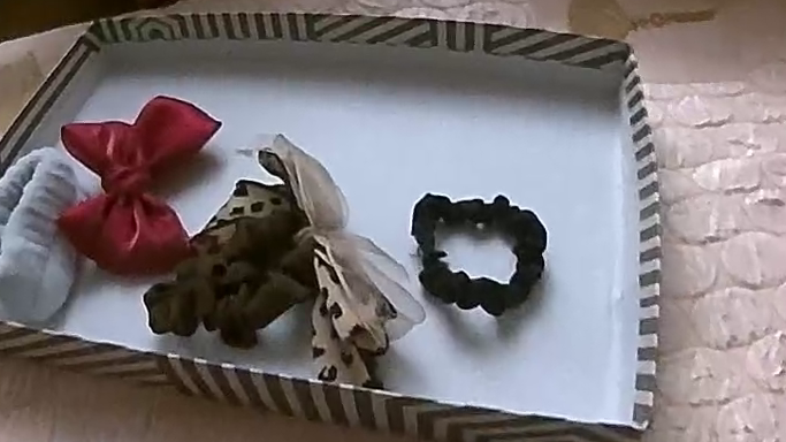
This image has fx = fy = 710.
Side to side, the width of the black scrunchie located at (519, 227) is about 53 millimetres.
As the crow flies, the black scrunchie located at (519, 227) to the striped tray located at (391, 103) is 115 millimetres.
The camera is separated from the red bow by 328 millimetres.
